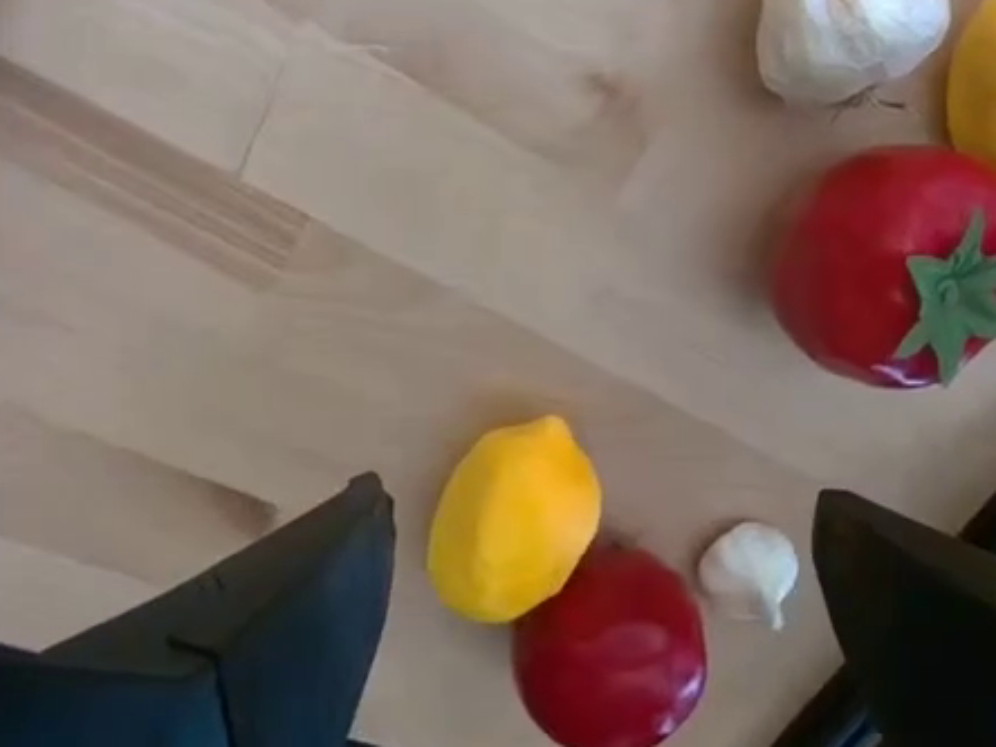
Q: If this photo were flipped horizontally, which side would the white garlic bulb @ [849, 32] be on, left or right?
A. right B. left
A: B. left
Q: If this photo were cropped to just its left half, would most of the white garlic bulb survive the crop?
A. yes B. no
A: B. no
Q: Which edge of the image, left or right, is the gripper closer to than the red tomato @ [905, 279] is?
A. right B. left
A: B. left
Q: Going to the red tomato @ [905, 279] after the yellow lemon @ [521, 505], would the gripper head left or right?
A. left B. right
A: B. right
Q: Reading the picture downward from its upper edge, which comes last, the red tomato @ [905, 279] or the yellow lemon?
A. the yellow lemon B. the red tomato
A: A. the yellow lemon
